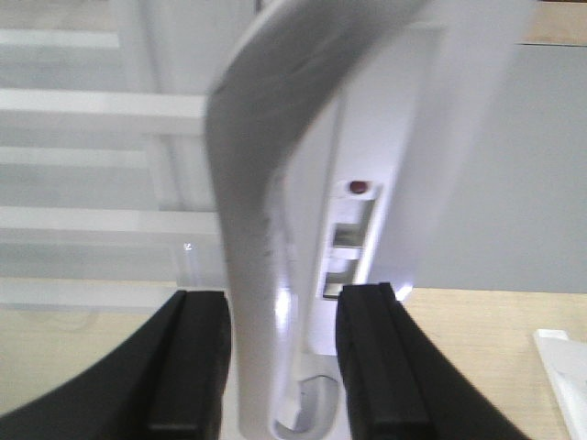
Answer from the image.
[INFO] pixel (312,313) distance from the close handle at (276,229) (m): 0.156
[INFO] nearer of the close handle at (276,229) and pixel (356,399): pixel (356,399)
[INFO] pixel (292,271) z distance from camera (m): 0.159
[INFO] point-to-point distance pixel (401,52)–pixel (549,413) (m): 1.159
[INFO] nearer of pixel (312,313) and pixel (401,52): pixel (401,52)
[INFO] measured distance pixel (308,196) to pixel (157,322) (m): 0.115
